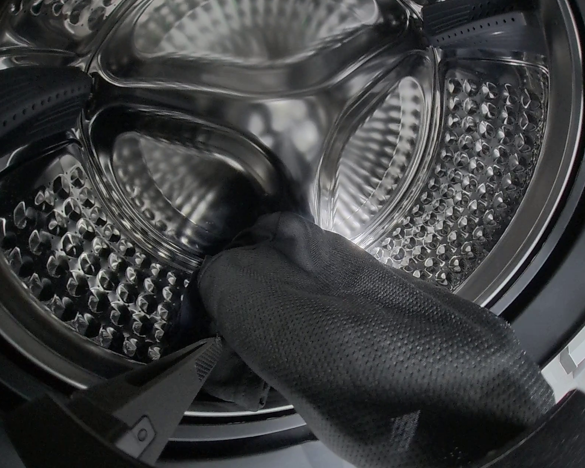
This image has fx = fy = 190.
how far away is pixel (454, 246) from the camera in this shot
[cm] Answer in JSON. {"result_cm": 22.7}
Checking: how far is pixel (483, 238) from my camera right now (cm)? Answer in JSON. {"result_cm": 18.8}
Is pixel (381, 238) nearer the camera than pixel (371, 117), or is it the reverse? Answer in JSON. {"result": "pixel (371, 117)"}
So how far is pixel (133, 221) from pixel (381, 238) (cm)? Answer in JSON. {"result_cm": 40.7}
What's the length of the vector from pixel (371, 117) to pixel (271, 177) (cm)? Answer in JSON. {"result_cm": 15.9}
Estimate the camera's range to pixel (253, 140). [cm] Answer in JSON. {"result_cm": 21.1}
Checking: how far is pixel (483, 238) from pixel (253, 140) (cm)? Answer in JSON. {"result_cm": 32.6}
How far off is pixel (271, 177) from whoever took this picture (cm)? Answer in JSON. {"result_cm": 23.7}
